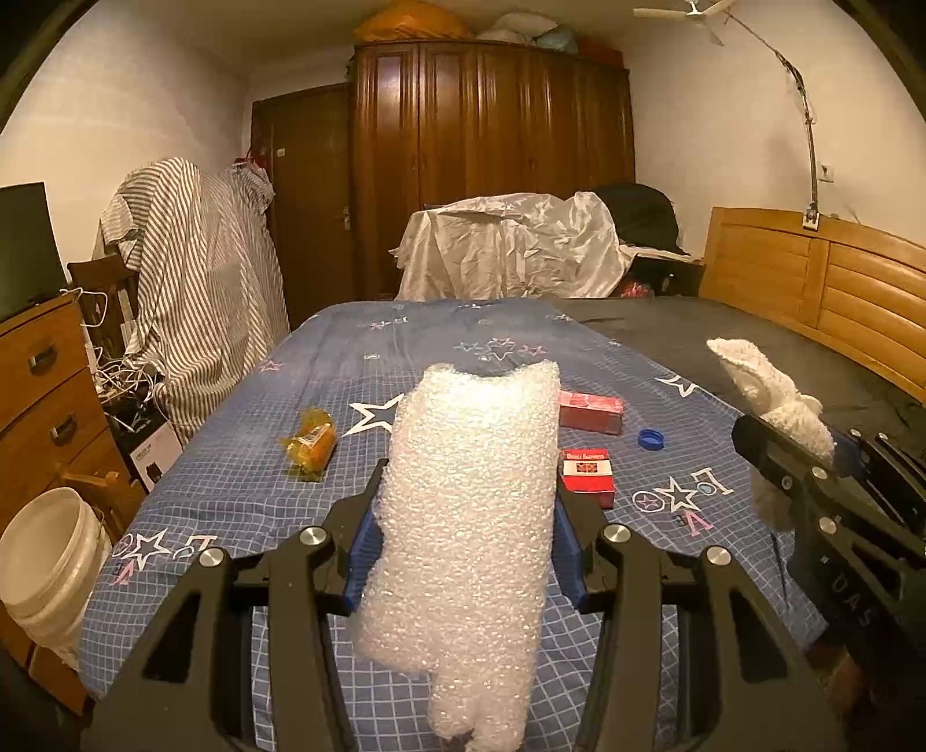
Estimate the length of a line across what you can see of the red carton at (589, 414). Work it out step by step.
Actual size ≈ 5.6 cm
Edge pixels: (587, 431), (592, 394)
Size in pixels = √((592 - 587)² + (431 - 394)²) = 37 px
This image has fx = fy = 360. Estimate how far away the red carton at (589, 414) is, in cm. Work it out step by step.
Distance from the camera = focal length × actual size / size in pixels = 360 × 5.6 / 37 = 54.5 cm
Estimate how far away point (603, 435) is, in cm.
49.1
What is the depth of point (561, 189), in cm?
199.0
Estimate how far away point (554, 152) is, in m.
1.891
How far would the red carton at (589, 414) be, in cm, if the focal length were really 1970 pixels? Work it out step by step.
Distance from the camera = focal length × actual size / size in pixels = 1970 × 5.6 / 37 = 298.2 cm
